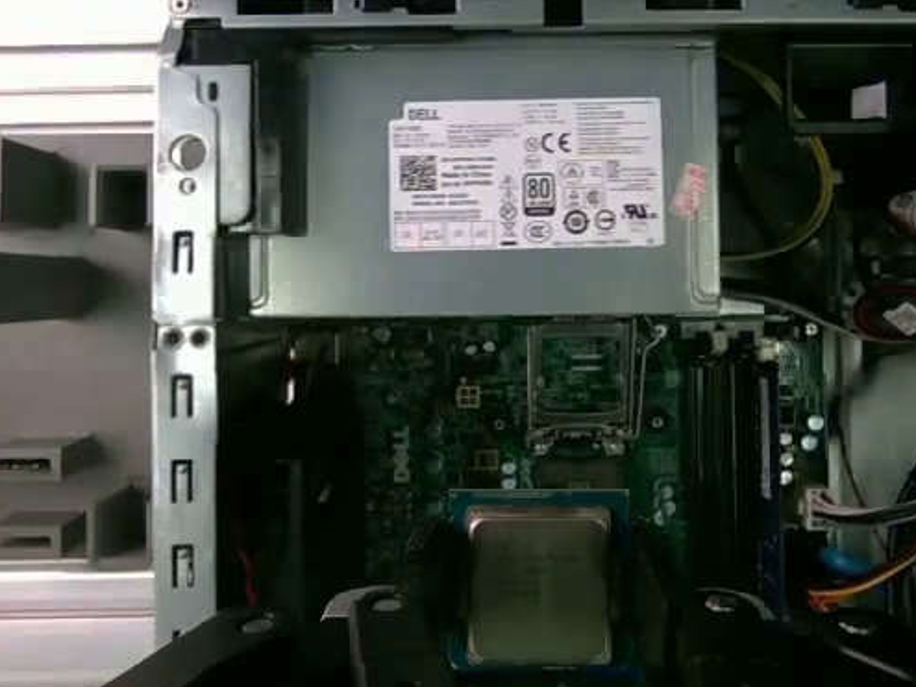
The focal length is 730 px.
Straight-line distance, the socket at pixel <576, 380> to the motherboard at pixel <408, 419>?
8.2 cm

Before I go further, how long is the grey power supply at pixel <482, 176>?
11.6 cm

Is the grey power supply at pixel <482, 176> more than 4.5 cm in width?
yep

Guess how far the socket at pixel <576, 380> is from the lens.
34.7 cm

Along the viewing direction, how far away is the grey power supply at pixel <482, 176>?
20.8 cm

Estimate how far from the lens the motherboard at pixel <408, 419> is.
34.6 cm

